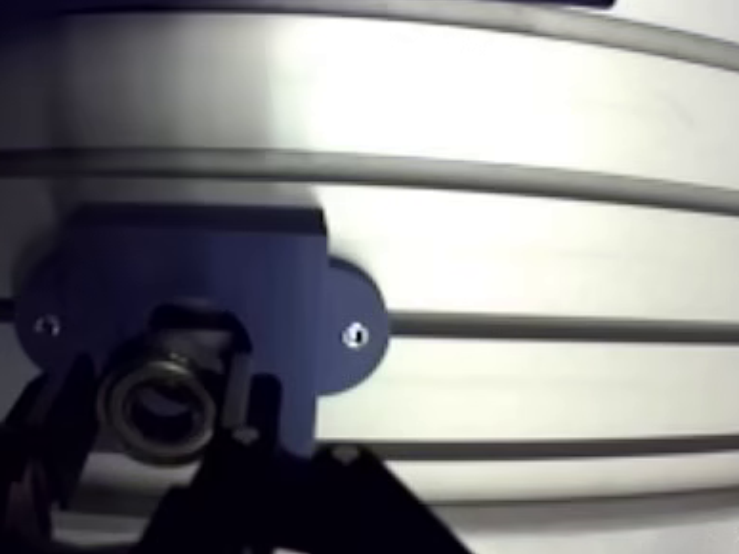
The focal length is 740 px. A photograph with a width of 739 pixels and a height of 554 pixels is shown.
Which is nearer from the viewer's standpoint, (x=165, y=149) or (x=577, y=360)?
(x=165, y=149)

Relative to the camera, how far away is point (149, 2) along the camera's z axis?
0.190 meters

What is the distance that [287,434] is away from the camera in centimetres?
21.8

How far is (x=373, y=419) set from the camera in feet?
0.817

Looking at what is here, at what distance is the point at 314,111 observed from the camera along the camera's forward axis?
8.16 inches

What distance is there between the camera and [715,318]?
0.821 feet

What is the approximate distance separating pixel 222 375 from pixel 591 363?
138 mm

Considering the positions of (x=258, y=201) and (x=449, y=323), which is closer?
(x=258, y=201)

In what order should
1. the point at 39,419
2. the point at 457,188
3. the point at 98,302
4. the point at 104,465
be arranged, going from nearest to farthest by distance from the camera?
1. the point at 39,419
2. the point at 98,302
3. the point at 457,188
4. the point at 104,465

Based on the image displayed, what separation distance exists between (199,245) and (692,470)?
21.9 centimetres

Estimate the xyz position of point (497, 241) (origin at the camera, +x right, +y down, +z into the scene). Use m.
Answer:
(0.041, -0.011, 0.230)

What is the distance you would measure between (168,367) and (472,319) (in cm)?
11.2

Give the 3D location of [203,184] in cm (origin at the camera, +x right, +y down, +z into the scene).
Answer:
(-4.9, -2.8, 21.2)

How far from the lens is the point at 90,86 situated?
196 mm

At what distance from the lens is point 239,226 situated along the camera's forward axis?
0.198 m

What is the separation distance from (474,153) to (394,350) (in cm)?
6.9

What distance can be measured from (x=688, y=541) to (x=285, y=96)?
9.52 inches

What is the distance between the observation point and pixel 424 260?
0.229 m

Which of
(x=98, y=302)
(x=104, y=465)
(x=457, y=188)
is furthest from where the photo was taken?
(x=104, y=465)

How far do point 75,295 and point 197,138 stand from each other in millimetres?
57

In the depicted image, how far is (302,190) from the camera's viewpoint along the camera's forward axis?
0.217 metres

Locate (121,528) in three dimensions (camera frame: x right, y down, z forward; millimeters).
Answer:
(-91, 93, 250)

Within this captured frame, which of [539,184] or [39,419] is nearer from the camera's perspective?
[39,419]
